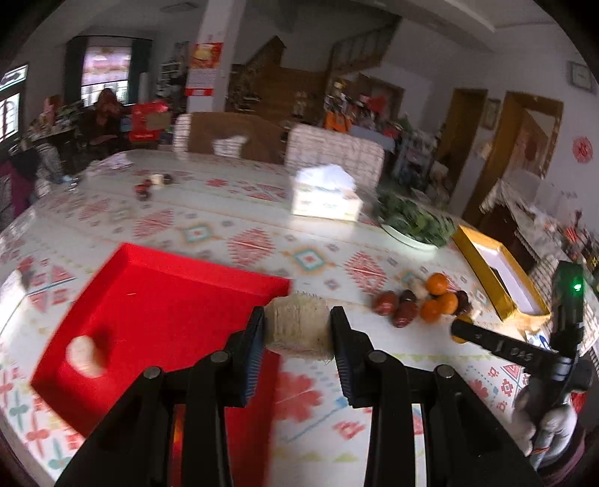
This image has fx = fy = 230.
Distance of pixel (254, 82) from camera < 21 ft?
Yes
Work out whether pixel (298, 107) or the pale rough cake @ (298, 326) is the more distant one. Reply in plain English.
Of pixel (298, 107) and the pale rough cake @ (298, 326), the more remote from the camera is pixel (298, 107).
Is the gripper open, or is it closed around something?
Closed around a pale object
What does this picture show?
Black gripper fingers hold a pale, rough object over a dining table with a red tray, fruit, a tissue box and leafy greens, in a home with a staircase behind.
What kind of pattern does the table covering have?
It has colourful geometric shapes, such as diamonds and triangles, on a pale background.
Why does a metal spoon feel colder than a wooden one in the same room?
Metal conducts heat away from your hand faster than wood does.
